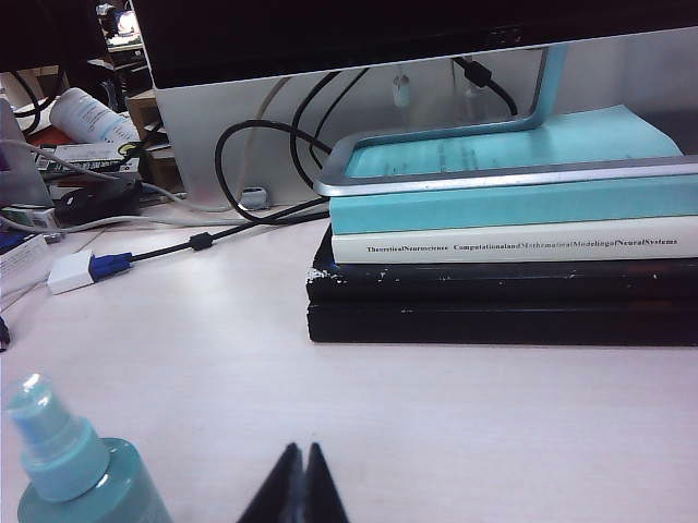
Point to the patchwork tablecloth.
Not found

Find the sprayer and give the pixel.
(75,474)

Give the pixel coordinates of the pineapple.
Not in frame

